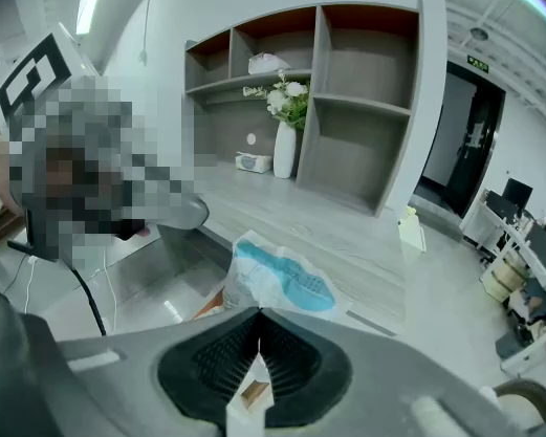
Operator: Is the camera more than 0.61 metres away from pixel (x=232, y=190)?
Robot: Nope.
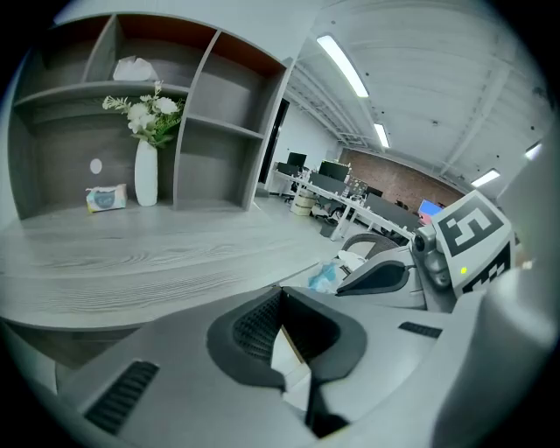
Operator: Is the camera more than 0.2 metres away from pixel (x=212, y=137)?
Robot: Yep.
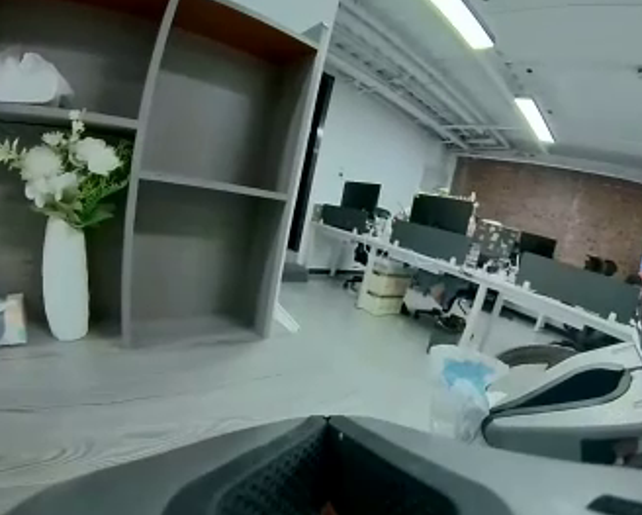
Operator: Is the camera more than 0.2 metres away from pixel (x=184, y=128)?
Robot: Yep.
